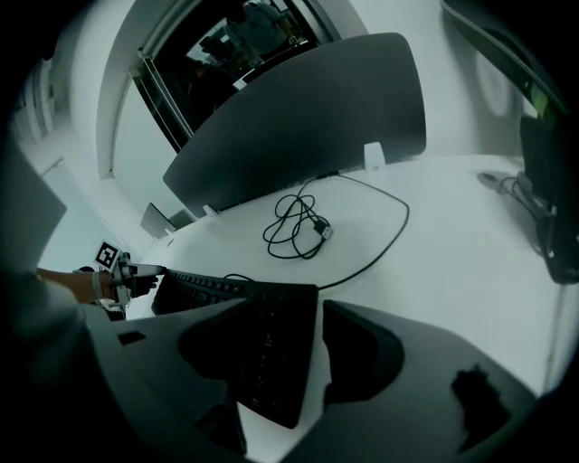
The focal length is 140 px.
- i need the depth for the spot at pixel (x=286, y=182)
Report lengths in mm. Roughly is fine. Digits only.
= 339
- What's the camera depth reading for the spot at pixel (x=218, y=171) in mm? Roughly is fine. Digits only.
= 348
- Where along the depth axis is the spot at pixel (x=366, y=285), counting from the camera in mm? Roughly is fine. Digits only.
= 124
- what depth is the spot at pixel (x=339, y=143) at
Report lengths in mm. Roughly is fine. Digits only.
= 235
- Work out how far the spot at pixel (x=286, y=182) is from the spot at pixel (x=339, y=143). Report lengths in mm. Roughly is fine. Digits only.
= 158
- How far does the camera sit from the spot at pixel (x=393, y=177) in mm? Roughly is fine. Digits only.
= 213
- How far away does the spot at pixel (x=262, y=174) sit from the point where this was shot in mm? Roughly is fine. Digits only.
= 332
